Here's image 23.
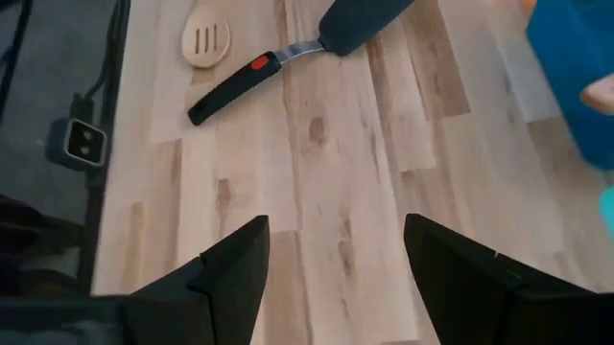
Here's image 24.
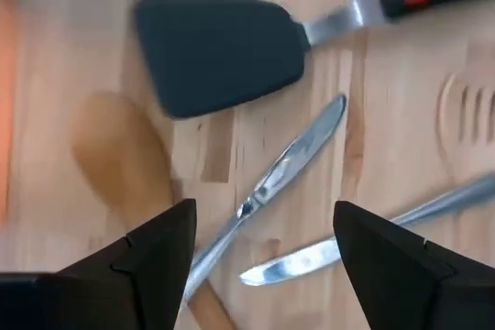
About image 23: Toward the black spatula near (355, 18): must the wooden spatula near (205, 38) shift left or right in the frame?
Right.

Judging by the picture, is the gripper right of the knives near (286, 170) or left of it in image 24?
Left.

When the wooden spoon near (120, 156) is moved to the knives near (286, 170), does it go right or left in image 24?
Right.

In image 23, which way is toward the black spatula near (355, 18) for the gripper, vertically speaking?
Up.

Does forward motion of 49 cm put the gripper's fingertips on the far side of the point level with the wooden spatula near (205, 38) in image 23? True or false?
True.

